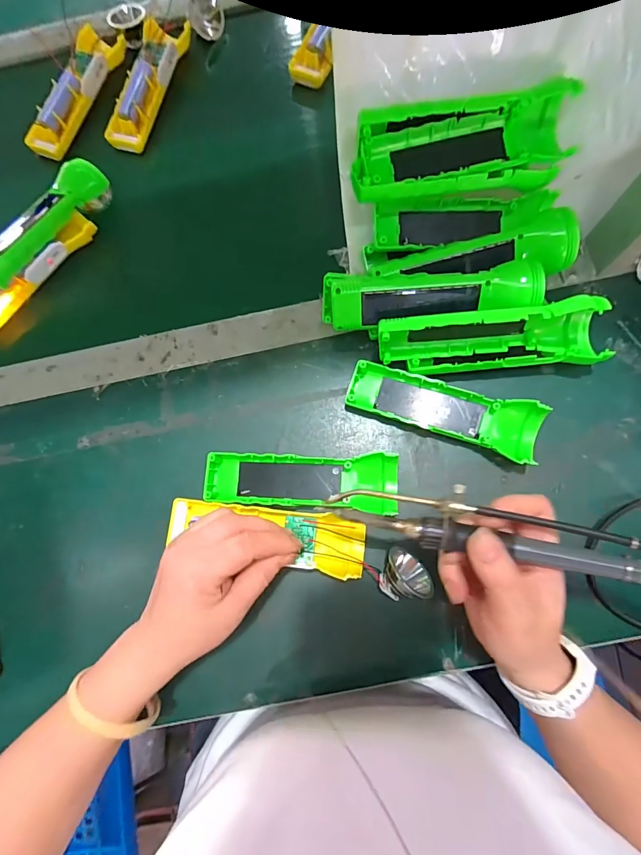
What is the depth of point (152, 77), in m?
0.43
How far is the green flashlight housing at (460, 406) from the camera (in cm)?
33.8
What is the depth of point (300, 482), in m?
0.33
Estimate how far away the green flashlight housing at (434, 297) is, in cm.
32.2
